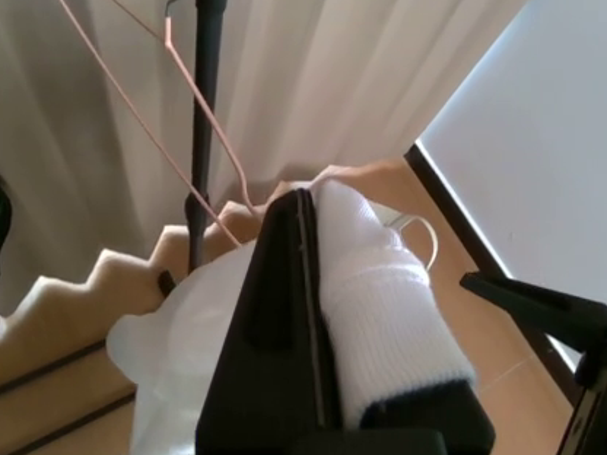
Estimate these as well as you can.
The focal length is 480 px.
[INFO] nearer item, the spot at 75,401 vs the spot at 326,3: The spot at 326,3.
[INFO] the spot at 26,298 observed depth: 50 inches.
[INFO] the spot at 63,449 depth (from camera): 45 inches.
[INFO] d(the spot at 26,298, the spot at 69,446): 16 inches.
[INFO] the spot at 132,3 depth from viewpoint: 26 inches.
